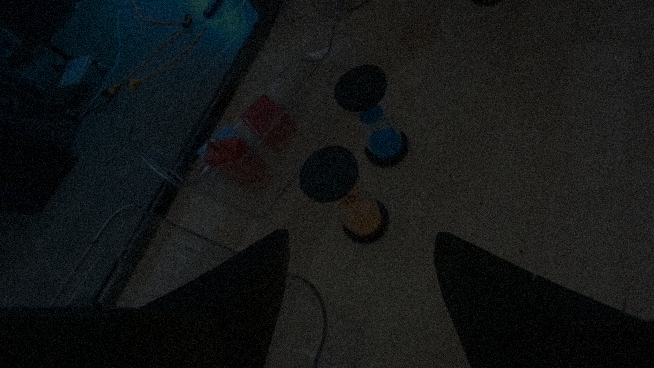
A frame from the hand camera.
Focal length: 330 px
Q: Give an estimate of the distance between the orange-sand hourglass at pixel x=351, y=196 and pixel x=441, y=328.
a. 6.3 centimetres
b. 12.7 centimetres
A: b
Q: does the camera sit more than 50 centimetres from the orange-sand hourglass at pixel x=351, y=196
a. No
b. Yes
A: a
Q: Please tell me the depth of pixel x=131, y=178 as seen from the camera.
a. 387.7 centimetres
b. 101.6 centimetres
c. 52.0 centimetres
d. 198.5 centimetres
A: d
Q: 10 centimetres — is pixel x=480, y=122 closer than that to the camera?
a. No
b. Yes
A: a
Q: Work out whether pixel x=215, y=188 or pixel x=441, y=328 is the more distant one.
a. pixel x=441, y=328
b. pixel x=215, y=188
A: b
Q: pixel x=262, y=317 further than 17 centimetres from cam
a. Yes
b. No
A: b
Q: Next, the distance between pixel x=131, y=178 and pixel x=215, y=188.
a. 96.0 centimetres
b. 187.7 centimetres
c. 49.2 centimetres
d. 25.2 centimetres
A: b
